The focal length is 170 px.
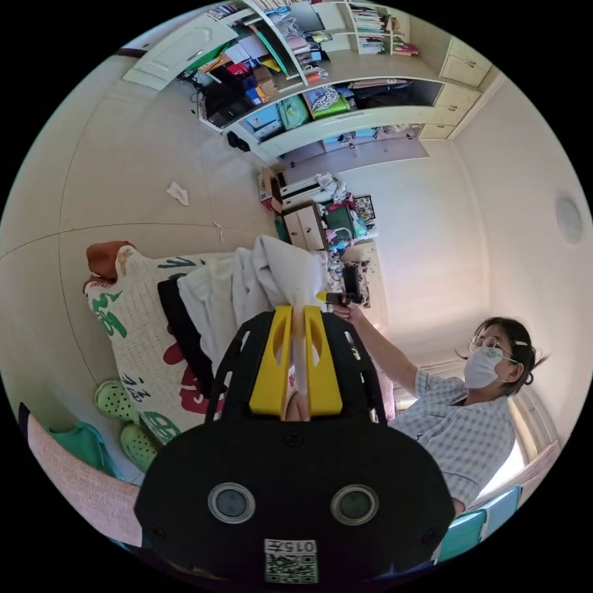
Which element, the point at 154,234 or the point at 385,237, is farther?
the point at 385,237

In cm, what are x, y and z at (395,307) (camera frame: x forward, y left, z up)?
(222.9, -136.7, -8.2)

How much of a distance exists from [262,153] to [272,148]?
0.438 feet

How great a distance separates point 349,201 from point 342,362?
2.099 meters

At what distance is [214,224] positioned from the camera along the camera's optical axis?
0.914 meters

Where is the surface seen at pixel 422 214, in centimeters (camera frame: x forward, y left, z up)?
(172.9, -160.4, 113.7)

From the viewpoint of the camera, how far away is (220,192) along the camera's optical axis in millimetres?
985

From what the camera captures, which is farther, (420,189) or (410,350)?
(410,350)

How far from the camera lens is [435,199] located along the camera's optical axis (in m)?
1.596

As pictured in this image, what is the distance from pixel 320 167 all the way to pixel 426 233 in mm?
1666

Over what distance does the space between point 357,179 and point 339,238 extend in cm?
93.6

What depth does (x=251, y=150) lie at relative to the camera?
4.704 ft

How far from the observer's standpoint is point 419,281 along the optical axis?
2.027 meters

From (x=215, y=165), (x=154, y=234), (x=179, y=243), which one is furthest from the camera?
(x=215, y=165)

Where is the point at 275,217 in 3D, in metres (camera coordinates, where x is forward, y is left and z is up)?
(1.793, 0.264, 0.947)

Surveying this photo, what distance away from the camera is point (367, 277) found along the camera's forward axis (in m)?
2.164

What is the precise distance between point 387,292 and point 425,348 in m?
1.142

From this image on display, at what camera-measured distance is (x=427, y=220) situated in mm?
1736

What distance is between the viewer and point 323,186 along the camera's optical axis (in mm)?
1552

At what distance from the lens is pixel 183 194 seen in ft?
2.260

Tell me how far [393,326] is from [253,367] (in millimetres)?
2656

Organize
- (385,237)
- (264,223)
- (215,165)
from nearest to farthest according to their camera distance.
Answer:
(215,165), (264,223), (385,237)
